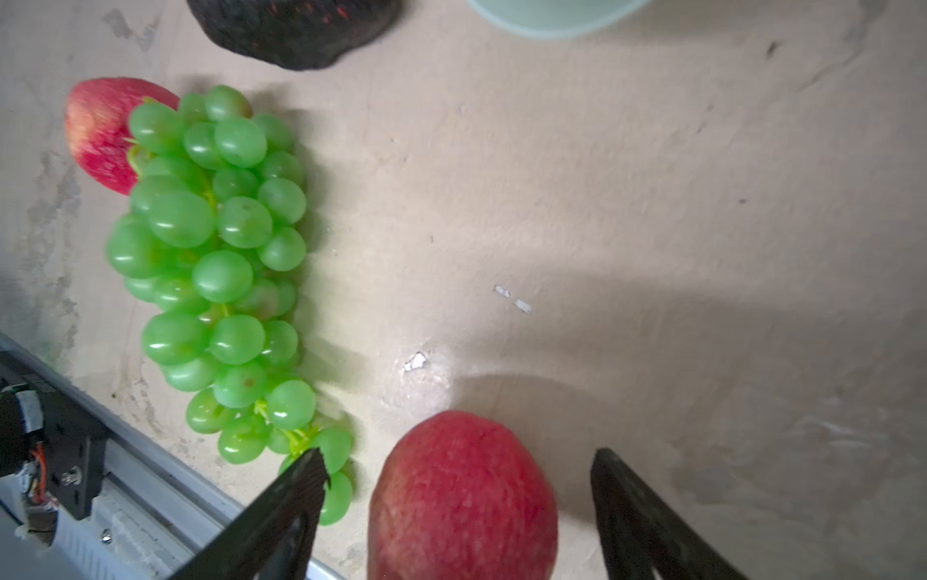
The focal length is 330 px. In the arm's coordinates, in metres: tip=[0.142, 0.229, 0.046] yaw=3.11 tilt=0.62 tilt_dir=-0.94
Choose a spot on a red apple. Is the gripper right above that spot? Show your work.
Red apple: at (461, 504)
Where the gripper would land: (455, 472)
Gap right in the image ~ 0.005 m
Gap up in the image ~ -0.003 m
Image right, in the arm's axes = (cos(yaw), sin(yaw)) = (cos(3.11), sin(3.11)) = (-1.000, 0.032)
Image up, in the arm's axes = (-sin(yaw), cos(yaw)) = (-0.032, -1.000)
Move = gap right * image right + gap up * image up = 0.005 * (-1.000, 0.032) + (-0.003) * (-0.032, -1.000) = (-0.005, 0.003) m
Target = tip + move = (0.142, 0.229) + (-0.005, 0.003) = (0.137, 0.232) m
Length of the move = sqrt((-0.005)**2 + 0.003**2) = 0.006 m
Lined up (within 0.02 m)? 0.006 < 0.02, so yes
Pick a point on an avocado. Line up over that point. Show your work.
Avocado: at (297, 35)
Where the gripper would land: (455, 472)
Gap right in the image ~ -0.067 m
Gap up in the image ~ 0.141 m
Image right, in the arm's axes = (cos(yaw), sin(yaw)) = (cos(3.11), sin(3.11)) = (-1.000, 0.032)
Image up, in the arm's axes = (-sin(yaw), cos(yaw)) = (-0.032, -1.000)
Move = gap right * image right + gap up * image up = -0.067 * (-1.000, 0.032) + 0.141 * (-0.032, -1.000) = (0.062, -0.143) m
Target = tip + move = (0.142, 0.229) + (0.062, -0.143) = (0.204, 0.086) m
Length of the move = sqrt(0.062**2 + (-0.143)**2) = 0.156 m
Lined up before moving (within 0.02 m)? 0.156 >= 0.02, so no
